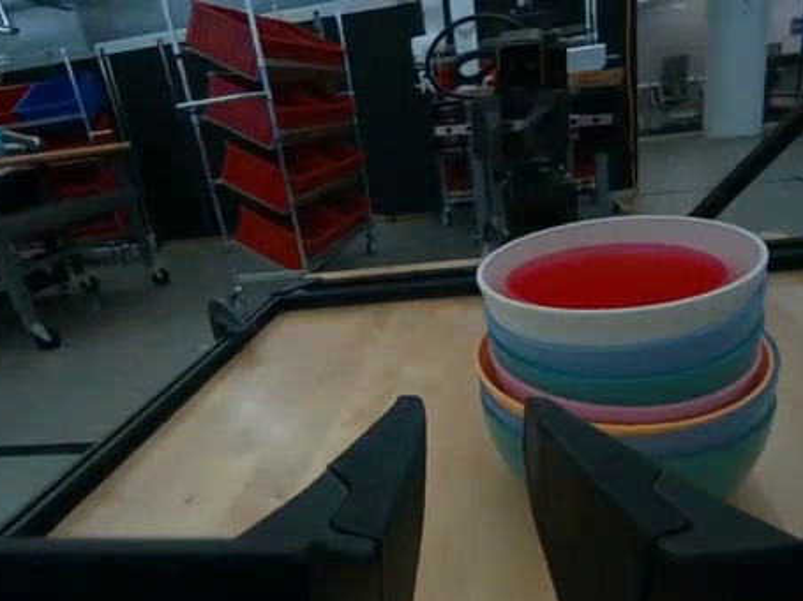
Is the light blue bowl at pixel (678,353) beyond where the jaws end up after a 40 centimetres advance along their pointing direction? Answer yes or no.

no

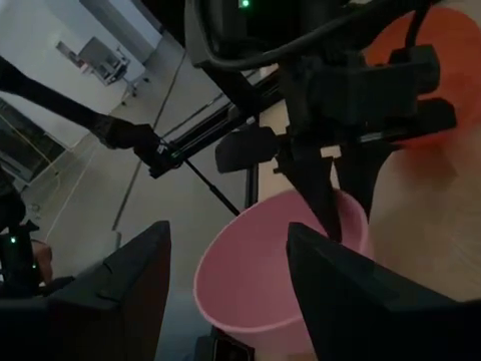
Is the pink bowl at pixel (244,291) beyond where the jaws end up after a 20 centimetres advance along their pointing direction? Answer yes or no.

no

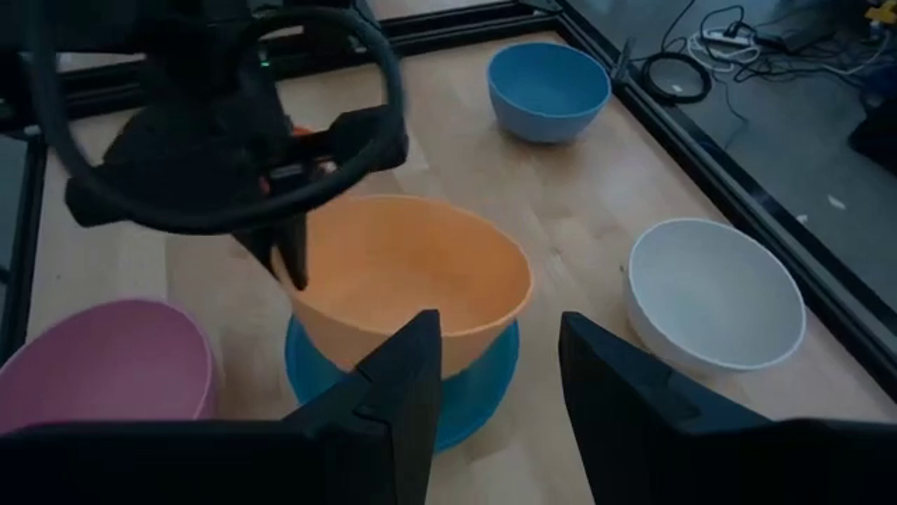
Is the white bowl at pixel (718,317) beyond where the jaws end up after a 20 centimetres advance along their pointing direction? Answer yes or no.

yes

